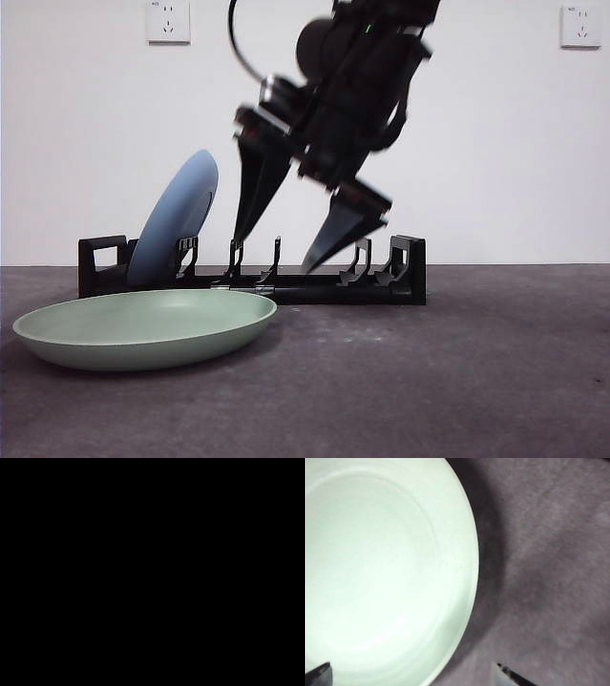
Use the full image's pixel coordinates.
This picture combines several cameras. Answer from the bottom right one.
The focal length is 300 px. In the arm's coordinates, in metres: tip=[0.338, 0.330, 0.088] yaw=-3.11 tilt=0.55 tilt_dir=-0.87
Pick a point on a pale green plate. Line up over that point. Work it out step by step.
Pale green plate: at (347, 574)
Spot straight below the gripper: (440, 661)
Gap right in the image ≈ -0.082 m
Gap up in the image ≈ 0.060 m
Image right, in the arm's axes = (cos(yaw), sin(yaw)) = (cos(-3.11), sin(-3.11)) = (-1.000, -0.032)
Image up, in the arm's axes = (-sin(yaw), cos(yaw)) = (0.032, -1.000)
Move = gap right × image right + gap up × image up = -0.082 × (-1.000, -0.032) + 0.060 × (0.032, -1.000) = (0.084, -0.057) m
Goal = tip + move = (0.338, 0.330) + (0.084, -0.057) = (0.422, 0.273) m
Length of the move = √(0.084² + (-0.057)²) = 0.102 m
Lined up before moving (within 0.02 m)? 0.102 ≥ 0.02, so no
